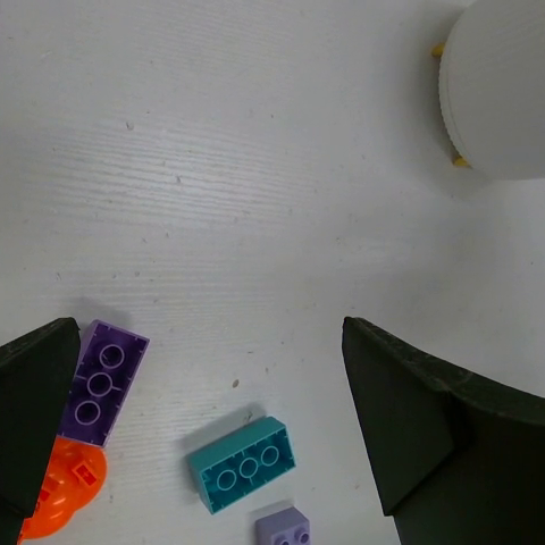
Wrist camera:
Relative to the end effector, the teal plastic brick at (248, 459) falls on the right.
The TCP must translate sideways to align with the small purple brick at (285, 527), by five centimetres to the right.
